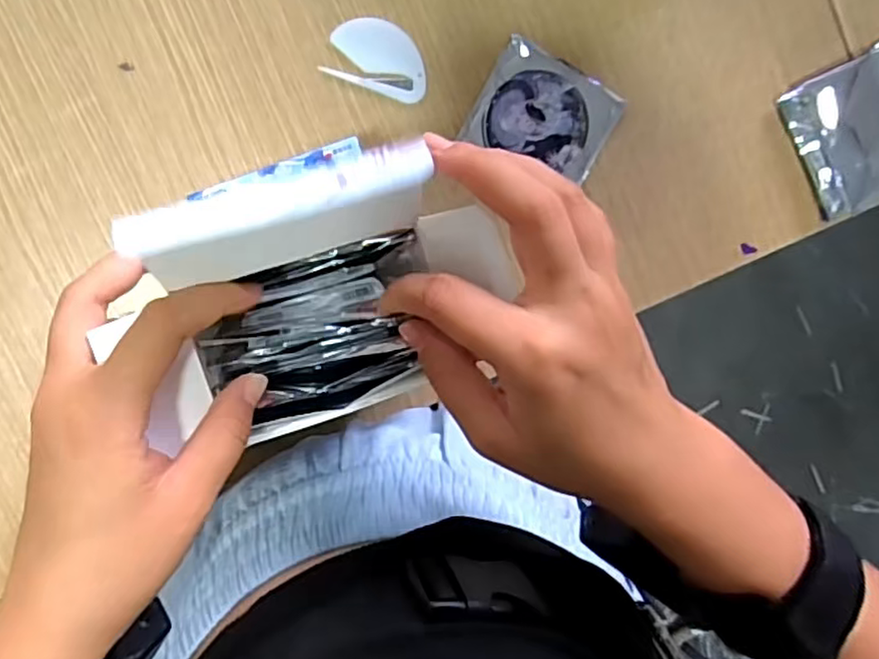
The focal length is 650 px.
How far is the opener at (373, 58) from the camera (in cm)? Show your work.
Opposite edges: (328, 38), (427, 77)
Physical size ≈ 7.2 cm
Apparent size = √((427 - 328)² + (77 - 38)²) = 106 px
Distance = focal length × physical size / apparent size = 650 × 7.2 / 106 = 44.2 cm
